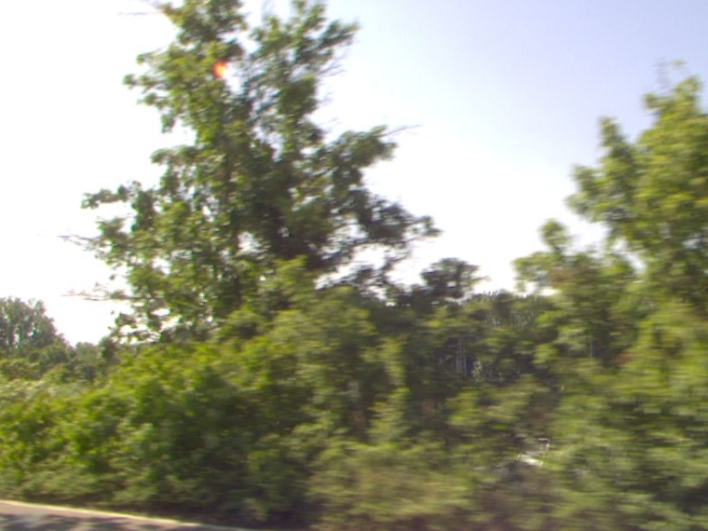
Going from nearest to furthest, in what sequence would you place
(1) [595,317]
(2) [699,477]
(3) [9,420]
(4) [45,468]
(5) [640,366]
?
(2) [699,477] < (5) [640,366] < (1) [595,317] < (4) [45,468] < (3) [9,420]

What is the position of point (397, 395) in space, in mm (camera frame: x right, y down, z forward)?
(392, 1121, 8219)

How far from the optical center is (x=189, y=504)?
8990 mm

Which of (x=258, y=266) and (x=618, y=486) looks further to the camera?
(x=258, y=266)

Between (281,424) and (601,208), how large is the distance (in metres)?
3.91

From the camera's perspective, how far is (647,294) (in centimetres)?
823

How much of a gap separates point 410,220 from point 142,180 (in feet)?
26.5

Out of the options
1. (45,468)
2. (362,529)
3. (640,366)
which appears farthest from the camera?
(45,468)

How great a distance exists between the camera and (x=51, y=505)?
10.1 m

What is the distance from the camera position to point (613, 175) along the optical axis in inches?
334

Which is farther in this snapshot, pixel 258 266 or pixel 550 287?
pixel 258 266

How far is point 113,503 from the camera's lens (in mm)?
9604

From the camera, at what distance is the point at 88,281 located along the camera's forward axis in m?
12.8

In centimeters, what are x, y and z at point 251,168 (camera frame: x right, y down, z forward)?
(-117, -109, 1140)

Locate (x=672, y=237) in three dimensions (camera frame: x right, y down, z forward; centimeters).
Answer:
(326, -30, 913)

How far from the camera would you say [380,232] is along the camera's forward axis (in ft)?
36.5

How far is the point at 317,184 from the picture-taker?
41.7 ft

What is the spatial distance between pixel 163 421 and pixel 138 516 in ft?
3.02

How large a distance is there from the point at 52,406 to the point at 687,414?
8011 millimetres

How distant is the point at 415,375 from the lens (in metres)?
8.88

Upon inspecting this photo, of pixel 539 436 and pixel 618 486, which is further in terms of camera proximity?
pixel 539 436

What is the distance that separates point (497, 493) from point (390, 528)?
3.16ft

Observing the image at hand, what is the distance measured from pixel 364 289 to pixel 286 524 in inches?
158
